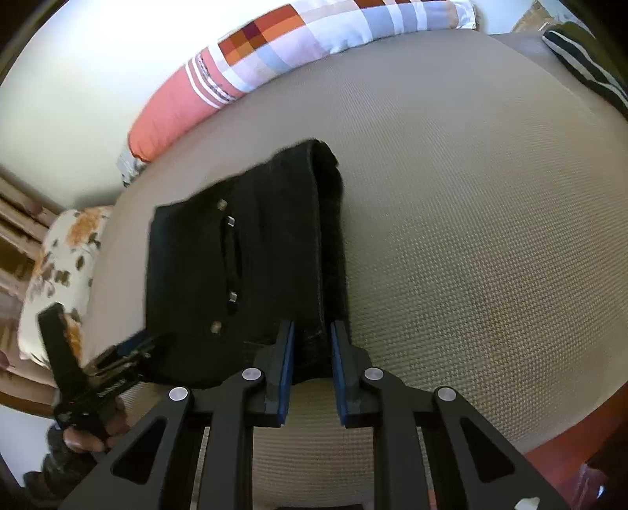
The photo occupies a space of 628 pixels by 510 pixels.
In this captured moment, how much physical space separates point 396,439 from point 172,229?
0.267 metres

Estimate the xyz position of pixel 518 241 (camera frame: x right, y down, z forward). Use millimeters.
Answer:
(138, -16, 119)

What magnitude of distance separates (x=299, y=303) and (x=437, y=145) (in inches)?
6.94

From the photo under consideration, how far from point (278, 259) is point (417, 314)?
0.311ft

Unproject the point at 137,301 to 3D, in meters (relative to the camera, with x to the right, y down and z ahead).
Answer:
(-0.259, 0.052, 0.290)

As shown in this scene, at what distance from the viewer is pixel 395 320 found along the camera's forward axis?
140 mm

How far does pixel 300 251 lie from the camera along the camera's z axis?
0.489 feet

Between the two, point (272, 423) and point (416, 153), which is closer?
point (272, 423)

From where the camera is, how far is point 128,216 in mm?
464

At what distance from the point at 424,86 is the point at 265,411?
1.098 feet

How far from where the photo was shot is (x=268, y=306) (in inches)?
6.13

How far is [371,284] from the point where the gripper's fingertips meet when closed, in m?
0.052

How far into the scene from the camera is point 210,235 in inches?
8.35

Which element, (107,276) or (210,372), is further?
(107,276)

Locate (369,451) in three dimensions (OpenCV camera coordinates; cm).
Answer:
(3.3, 10.7, 10.8)

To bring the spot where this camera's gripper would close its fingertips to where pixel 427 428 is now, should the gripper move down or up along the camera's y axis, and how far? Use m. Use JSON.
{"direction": "down", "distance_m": 0.018}

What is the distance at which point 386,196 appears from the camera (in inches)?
7.00

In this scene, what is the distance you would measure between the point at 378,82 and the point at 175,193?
36.1cm

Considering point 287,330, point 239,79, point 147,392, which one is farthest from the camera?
point 239,79

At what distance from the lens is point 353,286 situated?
0.161 metres

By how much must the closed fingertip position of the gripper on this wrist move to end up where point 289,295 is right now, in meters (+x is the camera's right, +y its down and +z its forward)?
(-0.015, -0.019, 0.016)

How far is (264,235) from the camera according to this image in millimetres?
173

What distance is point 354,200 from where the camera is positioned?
0.621 ft

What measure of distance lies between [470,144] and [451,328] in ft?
0.519

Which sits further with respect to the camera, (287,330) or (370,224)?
(370,224)

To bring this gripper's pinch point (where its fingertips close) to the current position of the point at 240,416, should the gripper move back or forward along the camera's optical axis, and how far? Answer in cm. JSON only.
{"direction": "back", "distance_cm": 7.1}

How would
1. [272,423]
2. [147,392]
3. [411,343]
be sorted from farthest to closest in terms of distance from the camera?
[147,392]
[411,343]
[272,423]
